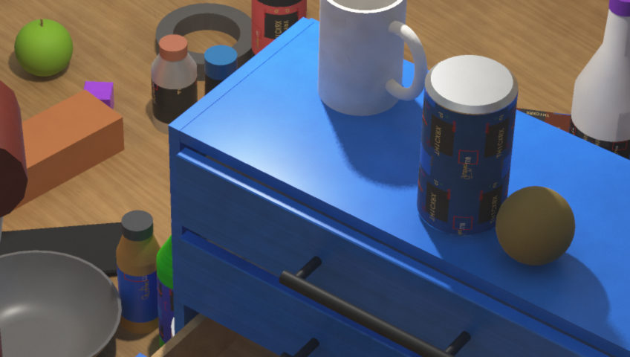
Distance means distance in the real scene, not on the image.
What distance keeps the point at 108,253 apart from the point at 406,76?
1.881ft

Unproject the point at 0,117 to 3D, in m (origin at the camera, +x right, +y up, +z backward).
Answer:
(-0.247, 0.048, -1.740)

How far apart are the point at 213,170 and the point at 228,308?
13.5cm

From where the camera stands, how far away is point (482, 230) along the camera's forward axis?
1612 mm

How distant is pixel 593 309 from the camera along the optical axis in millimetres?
1561

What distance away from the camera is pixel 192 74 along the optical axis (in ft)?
7.720

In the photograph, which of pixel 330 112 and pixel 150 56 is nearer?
pixel 330 112

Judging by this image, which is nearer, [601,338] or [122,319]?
[601,338]

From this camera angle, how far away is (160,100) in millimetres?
2366

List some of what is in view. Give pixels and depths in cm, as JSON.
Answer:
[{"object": "bottle", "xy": [172, 82], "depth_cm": 234.5}]

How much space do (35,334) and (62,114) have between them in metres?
0.292

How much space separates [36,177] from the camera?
7.521 ft

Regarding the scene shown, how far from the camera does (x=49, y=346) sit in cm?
213.8

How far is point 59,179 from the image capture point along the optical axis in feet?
7.613

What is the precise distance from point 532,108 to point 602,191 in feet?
2.583

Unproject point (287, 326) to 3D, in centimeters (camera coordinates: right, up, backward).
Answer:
(-2.2, -11.6, -173.3)

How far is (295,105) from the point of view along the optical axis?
5.674 ft

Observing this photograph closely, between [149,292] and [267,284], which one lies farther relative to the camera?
[149,292]
